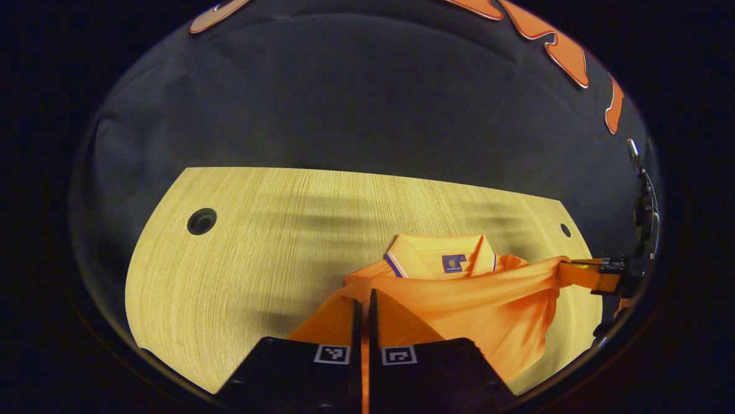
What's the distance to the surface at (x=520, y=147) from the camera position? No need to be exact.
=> 297 millimeters
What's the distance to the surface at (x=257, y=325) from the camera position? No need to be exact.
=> 153 millimeters
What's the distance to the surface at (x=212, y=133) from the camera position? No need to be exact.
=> 262 millimeters
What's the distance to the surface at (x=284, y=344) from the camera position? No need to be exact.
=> 60 millimeters
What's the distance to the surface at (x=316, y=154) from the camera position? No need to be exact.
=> 328 millimeters
